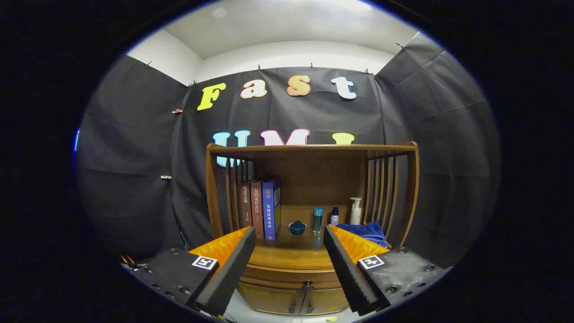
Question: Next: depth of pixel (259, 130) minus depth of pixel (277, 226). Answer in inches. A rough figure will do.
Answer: 16

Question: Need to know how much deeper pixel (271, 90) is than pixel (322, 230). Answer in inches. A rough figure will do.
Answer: 15

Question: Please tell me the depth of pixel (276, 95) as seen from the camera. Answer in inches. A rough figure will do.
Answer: 38

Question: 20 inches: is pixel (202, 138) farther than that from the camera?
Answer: yep

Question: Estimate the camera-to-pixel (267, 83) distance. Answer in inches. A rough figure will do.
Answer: 38

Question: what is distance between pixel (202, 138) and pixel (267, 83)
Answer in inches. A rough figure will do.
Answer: 28

